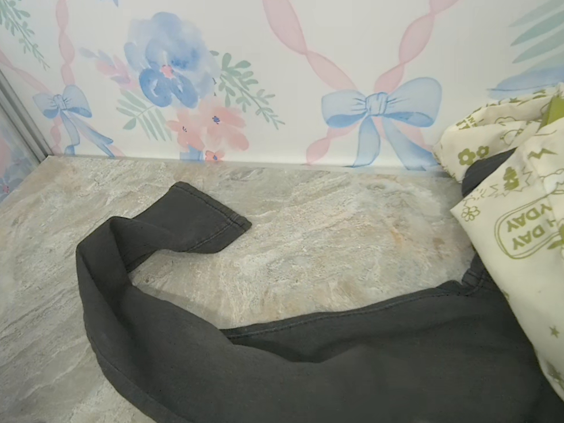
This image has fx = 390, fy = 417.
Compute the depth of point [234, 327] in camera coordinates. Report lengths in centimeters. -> 39.8 centimeters.
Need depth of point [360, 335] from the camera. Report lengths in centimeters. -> 35.8 centimeters.
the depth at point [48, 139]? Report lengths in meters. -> 0.765 meters.
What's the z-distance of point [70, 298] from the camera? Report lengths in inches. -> 18.6 inches.
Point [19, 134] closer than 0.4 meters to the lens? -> No.
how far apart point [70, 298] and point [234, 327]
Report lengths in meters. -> 0.238 meters.
